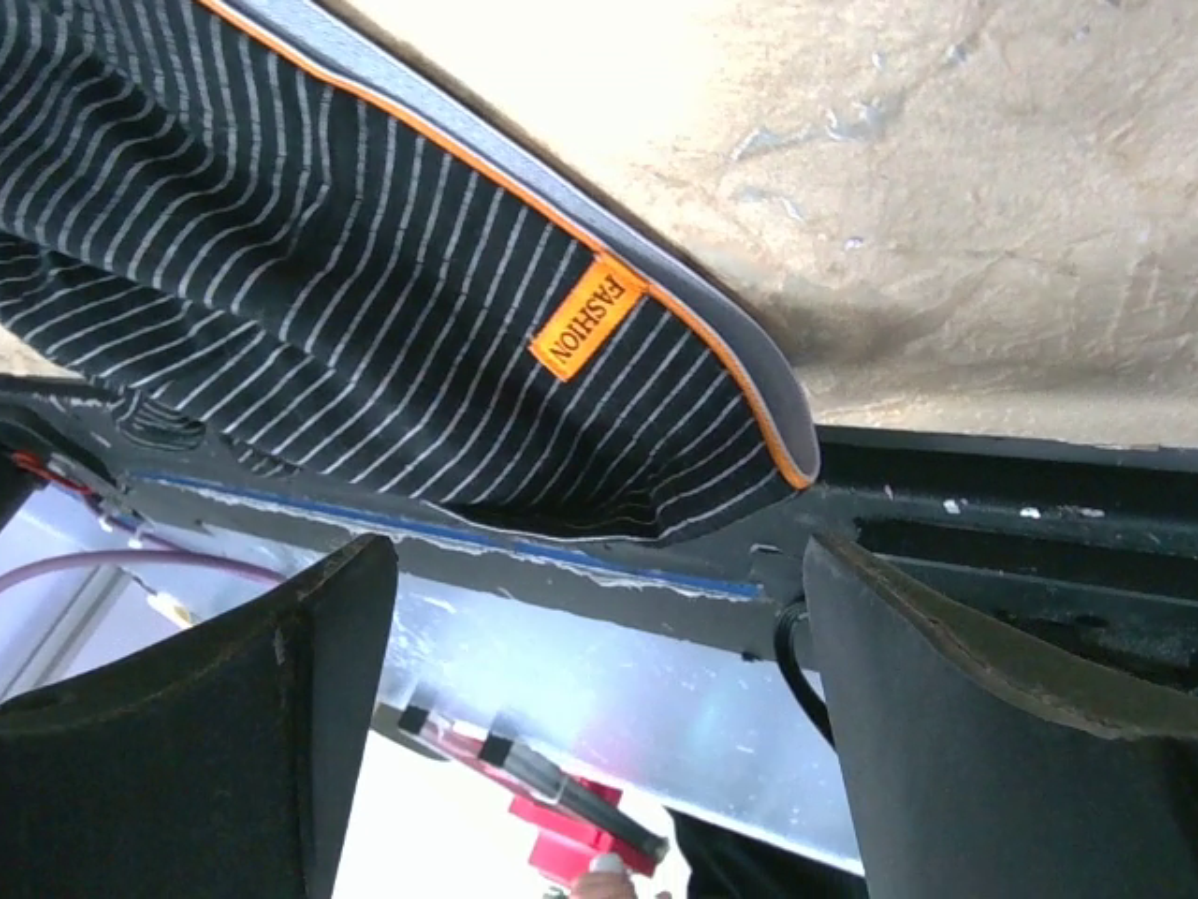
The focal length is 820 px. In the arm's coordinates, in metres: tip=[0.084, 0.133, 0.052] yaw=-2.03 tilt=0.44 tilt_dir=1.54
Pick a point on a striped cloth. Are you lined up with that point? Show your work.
Striped cloth: at (216, 233)
Going straight down, the gripper lands at: (650, 438)
Gap right in the picture ≈ -0.085 m
Gap up in the picture ≈ 0.028 m
Picture right, in the arm's axes = (cos(yaw), sin(yaw)) = (cos(-2.03), sin(-2.03)) = (-0.443, -0.896)
Picture up, in the arm's axes = (-sin(yaw), cos(yaw)) = (0.896, -0.443)
Move = gap right × picture right + gap up × picture up = -0.085 × (-0.443, -0.896) + 0.028 × (0.896, -0.443) = (0.063, 0.064) m
Goal = tip + move = (0.084, 0.133) + (0.063, 0.064) = (0.147, 0.197) m
Length of the move = √(0.063² + 0.064²) = 0.090 m
Lined up (within 0.02 m)? 0.090 ≥ 0.02, so no
